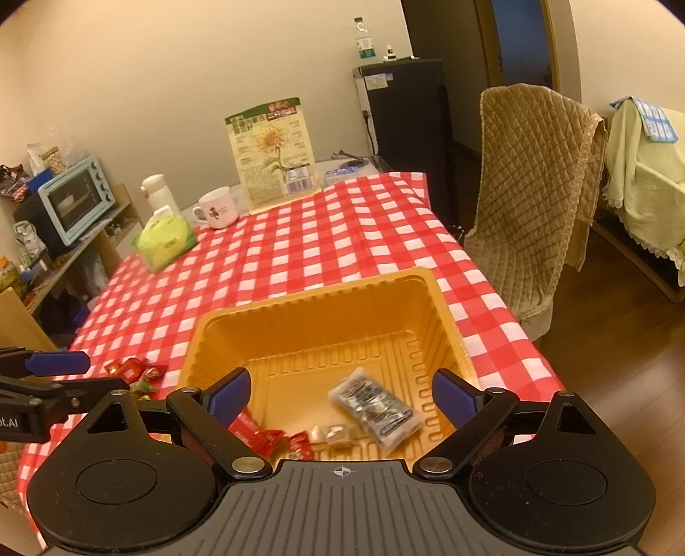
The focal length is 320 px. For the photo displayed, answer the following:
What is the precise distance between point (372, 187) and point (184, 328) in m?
0.511

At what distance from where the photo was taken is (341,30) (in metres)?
0.997

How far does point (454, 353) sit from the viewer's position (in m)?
0.250

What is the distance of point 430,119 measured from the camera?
1.003 meters

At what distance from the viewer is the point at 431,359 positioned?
30.2 centimetres

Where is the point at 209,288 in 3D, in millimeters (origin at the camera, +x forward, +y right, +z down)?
(543, -236, -14)

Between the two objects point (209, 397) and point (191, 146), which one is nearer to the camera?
point (209, 397)

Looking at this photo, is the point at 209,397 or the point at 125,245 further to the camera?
the point at 125,245

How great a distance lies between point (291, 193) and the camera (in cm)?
75.9

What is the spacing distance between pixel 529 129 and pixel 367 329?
726mm

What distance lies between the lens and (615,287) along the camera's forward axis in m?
1.222

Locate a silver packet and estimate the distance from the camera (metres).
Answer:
(375, 406), 0.276 metres

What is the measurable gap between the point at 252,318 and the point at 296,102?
1.982ft

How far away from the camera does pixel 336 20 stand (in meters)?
0.964

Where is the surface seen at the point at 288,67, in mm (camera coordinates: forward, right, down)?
(1091, -223, -961)

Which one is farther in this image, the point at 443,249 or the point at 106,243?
the point at 106,243

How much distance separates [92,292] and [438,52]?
361.1 cm

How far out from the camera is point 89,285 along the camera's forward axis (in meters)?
1.190
